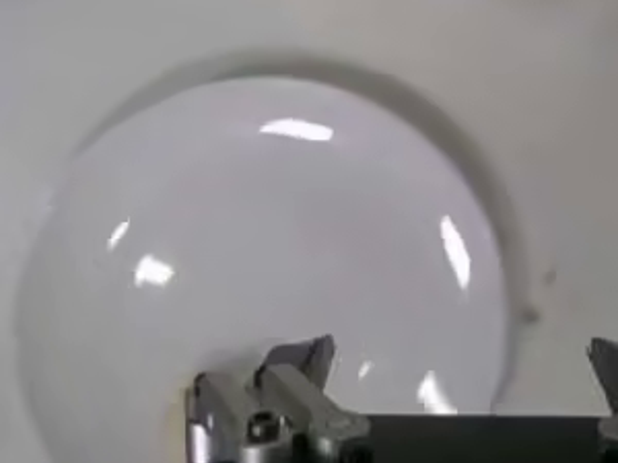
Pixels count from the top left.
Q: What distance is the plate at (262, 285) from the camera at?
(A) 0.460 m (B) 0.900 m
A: (A) 0.460 m
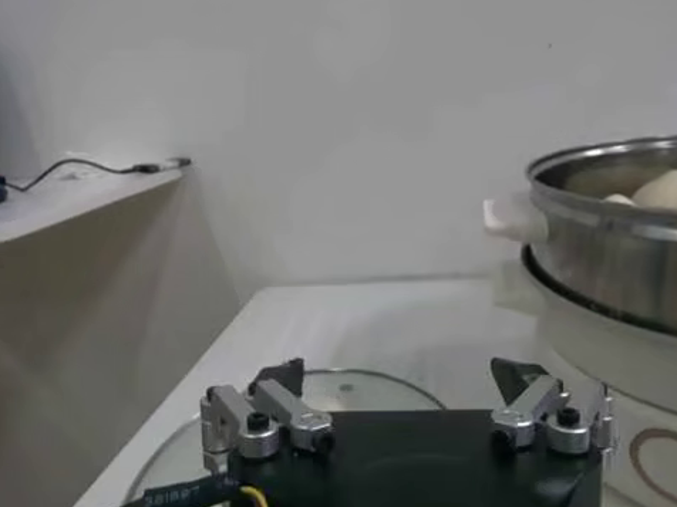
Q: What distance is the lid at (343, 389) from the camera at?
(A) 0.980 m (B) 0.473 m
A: (B) 0.473 m
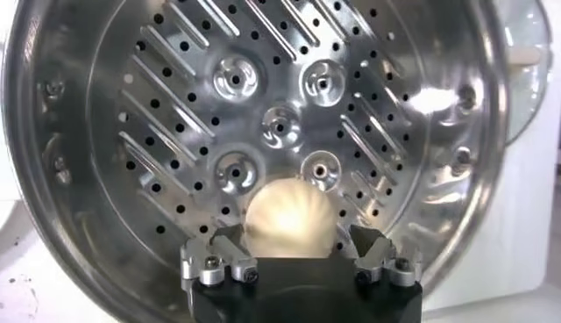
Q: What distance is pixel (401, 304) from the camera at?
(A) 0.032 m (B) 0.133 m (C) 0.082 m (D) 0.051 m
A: (B) 0.133 m
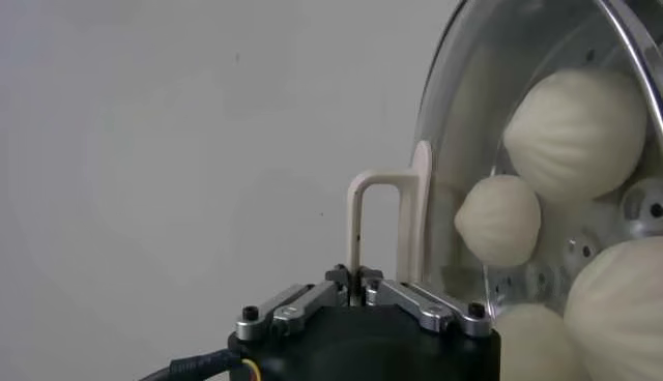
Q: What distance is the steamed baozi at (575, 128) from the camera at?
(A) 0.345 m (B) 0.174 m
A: (B) 0.174 m
